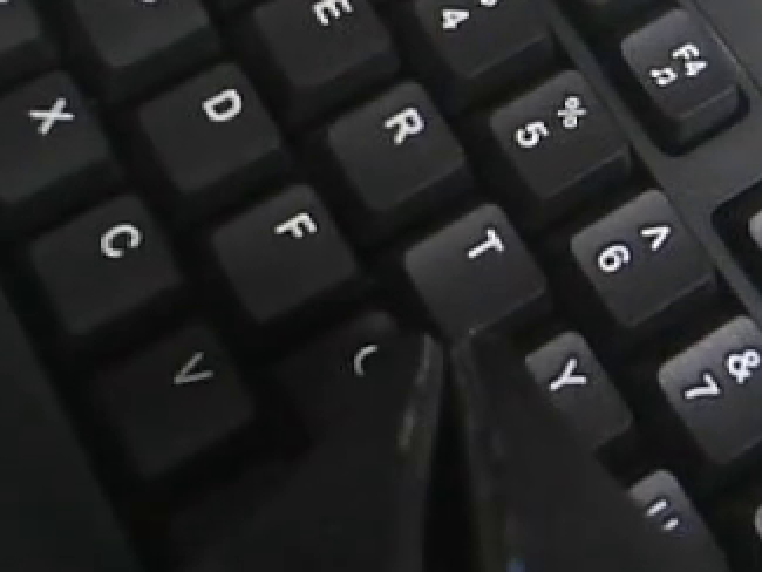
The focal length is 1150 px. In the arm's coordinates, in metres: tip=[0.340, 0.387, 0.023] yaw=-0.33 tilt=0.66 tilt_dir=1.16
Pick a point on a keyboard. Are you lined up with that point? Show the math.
Keyboard: at (188, 15)
Going straight down, the gripper lands at: (431, 484)
Gap right in the image: about -0.032 m
Gap up in the image: about 0.059 m
Image right, in the arm's axes = (cos(yaw), sin(yaw)) = (cos(-0.33), sin(-0.33)) = (0.946, -0.324)
Image up, in the arm's axes = (-sin(yaw), cos(yaw)) = (0.324, 0.946)
Move = gap right * image right + gap up * image up = -0.032 * (0.946, -0.324) + 0.059 * (0.324, 0.946) = (-0.011, 0.066) m
New position = tip + move = (0.340, 0.387) + (-0.011, 0.066) = (0.329, 0.453) m
Length of the move = sqrt((-0.011)^2 + 0.066^2) = 0.067 m
Lined up (within 0.02 m)? 0.067 >= 0.02, so no
